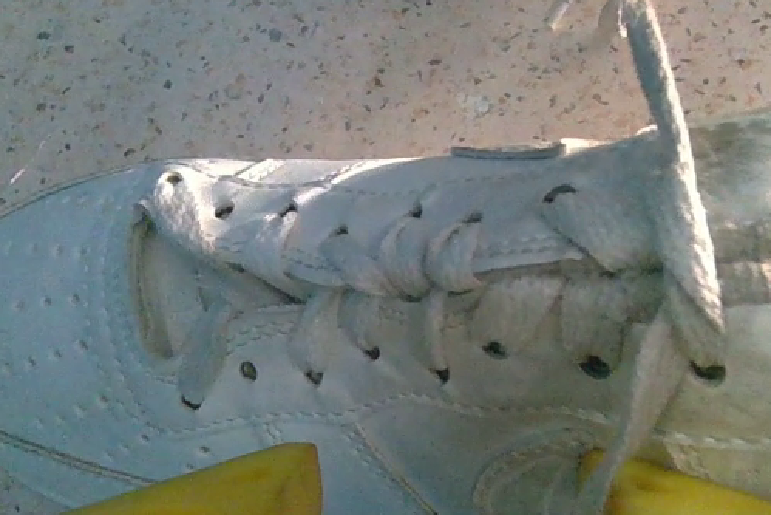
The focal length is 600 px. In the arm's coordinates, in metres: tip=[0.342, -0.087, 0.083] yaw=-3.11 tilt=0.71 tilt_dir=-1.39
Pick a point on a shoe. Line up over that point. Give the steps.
Shoe: pixel (396, 311)
Going straight down, the gripper lands at: (453, 481)
Offset right in the picture ~ -0.006 m
Offset up in the picture ~ 0.026 m
Picture right, in the arm's axes = (cos(yaw), sin(yaw)) = (cos(-3.11), sin(-3.11)) = (-1.000, -0.032)
Picture up, in the arm's axes = (-sin(yaw), cos(yaw)) = (0.032, -1.000)
Move = offset right * picture right + offset up * picture up = -0.006 * (-1.000, -0.032) + 0.026 * (0.032, -1.000) = (0.007, -0.026) m
Goal = tip + move = (0.342, -0.087) + (0.007, -0.026) = (0.349, -0.113) m
Distance to move = sqrt(0.007**2 + (-0.026)**2) = 0.027 m
Already lined up (within 0.02 m)? 0.027 >= 0.02, so no
